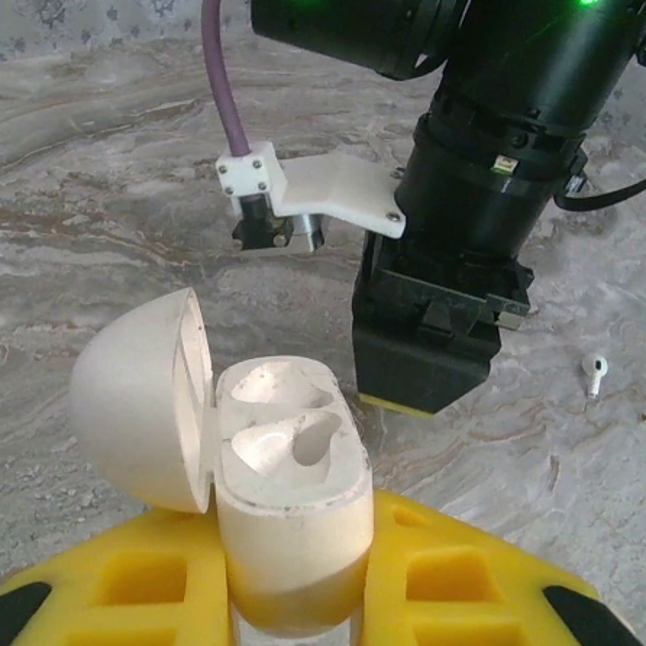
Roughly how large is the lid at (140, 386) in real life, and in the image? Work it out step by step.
Actual size: about 2.7 cm
Edges: (135, 309), (149, 503)
Size in pixels = sqrt((149 - 135)^2 + (503 - 309)^2) = 195 px
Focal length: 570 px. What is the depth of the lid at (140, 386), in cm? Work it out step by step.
Depth = focal length * actual size / size in pixels = 570 * 2.7 / 195 = 7.9 cm
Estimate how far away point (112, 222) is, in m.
0.37
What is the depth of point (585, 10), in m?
0.17
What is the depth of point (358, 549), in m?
0.07
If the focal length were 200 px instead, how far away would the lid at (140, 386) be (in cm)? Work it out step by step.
Depth = focal length * actual size / size in pixels = 200 * 2.7 / 195 = 2.8 cm
